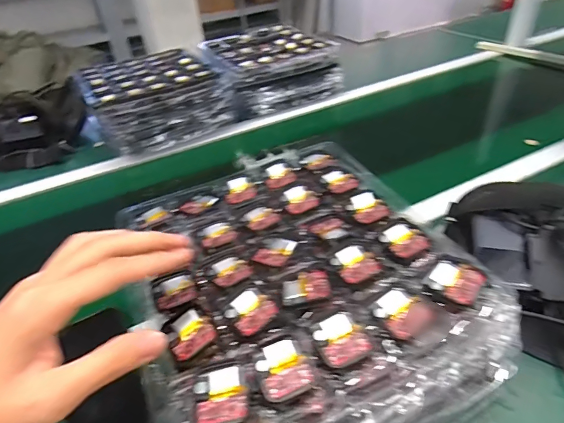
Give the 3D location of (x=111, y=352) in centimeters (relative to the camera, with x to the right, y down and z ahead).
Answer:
(-10.1, 8.4, 23.4)

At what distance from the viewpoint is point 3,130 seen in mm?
819

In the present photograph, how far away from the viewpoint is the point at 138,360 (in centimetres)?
24.1

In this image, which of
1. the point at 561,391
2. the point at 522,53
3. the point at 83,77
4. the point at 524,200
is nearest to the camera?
the point at 561,391

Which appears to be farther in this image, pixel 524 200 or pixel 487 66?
pixel 487 66

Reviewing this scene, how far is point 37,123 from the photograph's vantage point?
2.819ft

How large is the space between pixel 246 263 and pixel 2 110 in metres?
0.842

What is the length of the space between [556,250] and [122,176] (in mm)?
739

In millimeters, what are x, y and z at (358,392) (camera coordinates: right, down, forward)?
(51, 121, 266)

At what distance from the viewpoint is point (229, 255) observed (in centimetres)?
36.0

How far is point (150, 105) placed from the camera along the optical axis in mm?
780

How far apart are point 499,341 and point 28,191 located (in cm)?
78.8

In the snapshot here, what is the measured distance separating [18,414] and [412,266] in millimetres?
282

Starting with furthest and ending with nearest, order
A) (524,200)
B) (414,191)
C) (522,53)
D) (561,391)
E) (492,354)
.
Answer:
(522,53), (414,191), (524,200), (561,391), (492,354)

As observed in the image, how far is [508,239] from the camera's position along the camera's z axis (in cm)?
46.7

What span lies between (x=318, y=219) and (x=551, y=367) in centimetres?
28.2

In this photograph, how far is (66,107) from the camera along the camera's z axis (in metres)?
0.959

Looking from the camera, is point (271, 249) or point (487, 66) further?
point (487, 66)

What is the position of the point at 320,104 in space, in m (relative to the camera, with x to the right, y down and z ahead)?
(0.093, -0.258, 0.949)

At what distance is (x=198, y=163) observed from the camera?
2.946 feet

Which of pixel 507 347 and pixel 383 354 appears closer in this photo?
pixel 383 354

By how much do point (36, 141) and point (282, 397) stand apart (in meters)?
0.834

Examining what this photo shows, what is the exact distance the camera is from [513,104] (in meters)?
1.281
